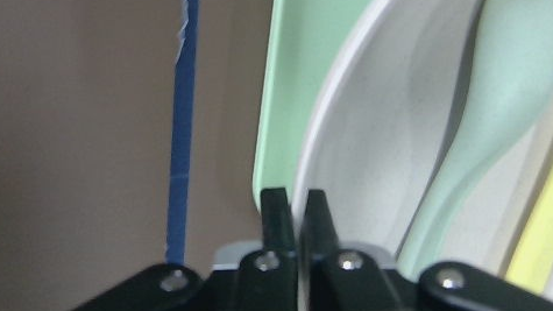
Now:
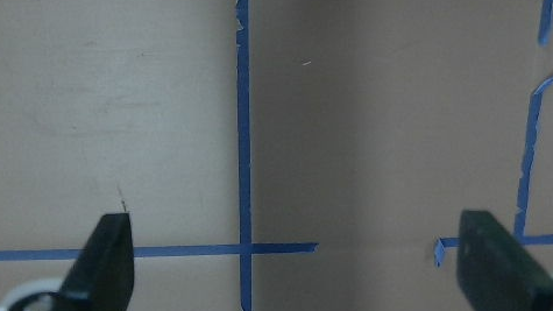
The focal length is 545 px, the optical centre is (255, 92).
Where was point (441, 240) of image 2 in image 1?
out of view
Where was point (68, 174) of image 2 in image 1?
out of view
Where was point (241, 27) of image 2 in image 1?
out of view
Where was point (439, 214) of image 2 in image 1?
out of view
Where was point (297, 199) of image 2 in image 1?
out of view
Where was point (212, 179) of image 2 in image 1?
out of view
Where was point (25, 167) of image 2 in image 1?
out of view
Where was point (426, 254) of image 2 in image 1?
out of view
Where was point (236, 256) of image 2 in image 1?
out of view
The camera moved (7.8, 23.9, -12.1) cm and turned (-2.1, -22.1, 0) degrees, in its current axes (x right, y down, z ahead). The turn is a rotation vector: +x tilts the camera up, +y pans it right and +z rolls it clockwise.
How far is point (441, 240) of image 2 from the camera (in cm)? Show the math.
In image 1: out of view, so can't triangulate
Depth by eye ~ 47.7 cm
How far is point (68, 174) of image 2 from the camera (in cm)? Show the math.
In image 1: out of view, so can't triangulate
Depth by eye ~ 44.9 cm
